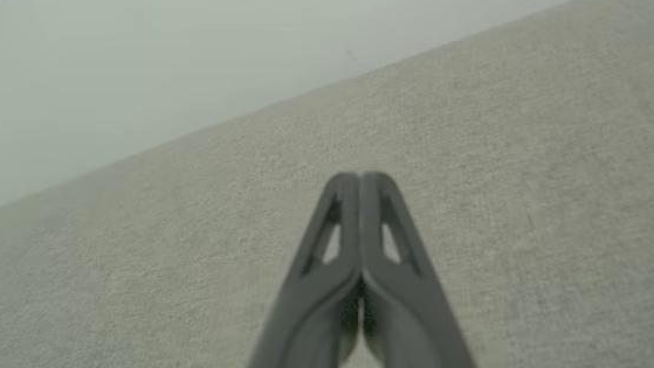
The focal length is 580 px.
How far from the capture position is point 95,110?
753 millimetres

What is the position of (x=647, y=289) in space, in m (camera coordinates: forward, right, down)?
(0.199, 0.114, 0.038)

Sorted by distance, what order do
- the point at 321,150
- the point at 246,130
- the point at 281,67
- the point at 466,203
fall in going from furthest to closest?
the point at 281,67
the point at 246,130
the point at 321,150
the point at 466,203

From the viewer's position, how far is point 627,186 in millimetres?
236

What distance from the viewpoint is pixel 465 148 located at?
0.305 m

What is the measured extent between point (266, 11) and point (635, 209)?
1.653 ft

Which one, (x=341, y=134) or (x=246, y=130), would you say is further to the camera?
(x=246, y=130)

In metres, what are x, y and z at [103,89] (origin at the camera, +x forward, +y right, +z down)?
(0.734, -0.284, -0.122)

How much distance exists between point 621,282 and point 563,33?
0.218 metres

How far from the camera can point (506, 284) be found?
8.93 inches

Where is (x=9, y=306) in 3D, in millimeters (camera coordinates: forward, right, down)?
(395, -213, 82)

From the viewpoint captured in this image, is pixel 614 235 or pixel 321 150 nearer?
pixel 614 235

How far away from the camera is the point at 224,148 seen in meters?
0.453

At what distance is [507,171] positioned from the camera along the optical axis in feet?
0.907

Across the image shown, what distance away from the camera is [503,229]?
249mm

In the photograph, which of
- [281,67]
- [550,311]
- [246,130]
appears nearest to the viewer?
[550,311]

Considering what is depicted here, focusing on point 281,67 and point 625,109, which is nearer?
point 625,109

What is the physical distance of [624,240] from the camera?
0.716ft

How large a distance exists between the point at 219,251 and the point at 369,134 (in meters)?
0.117

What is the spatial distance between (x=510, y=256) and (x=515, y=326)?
1.33 inches

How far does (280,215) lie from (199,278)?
56 mm

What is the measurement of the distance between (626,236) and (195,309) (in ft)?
0.679

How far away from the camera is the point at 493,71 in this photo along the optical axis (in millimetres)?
362
